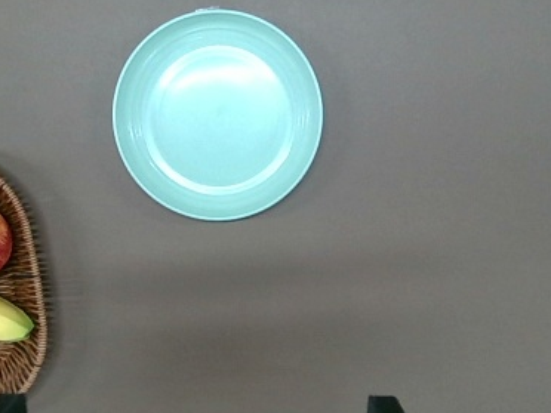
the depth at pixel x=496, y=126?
570 millimeters.

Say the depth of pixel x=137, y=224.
569 millimeters.

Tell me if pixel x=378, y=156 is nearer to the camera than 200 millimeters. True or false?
False.

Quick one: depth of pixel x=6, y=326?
534 millimeters.

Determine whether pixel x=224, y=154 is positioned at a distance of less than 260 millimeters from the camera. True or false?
False.

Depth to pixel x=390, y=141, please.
569 millimeters.

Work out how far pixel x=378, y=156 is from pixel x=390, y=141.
18 millimeters.

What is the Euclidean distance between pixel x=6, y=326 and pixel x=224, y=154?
266 millimeters.

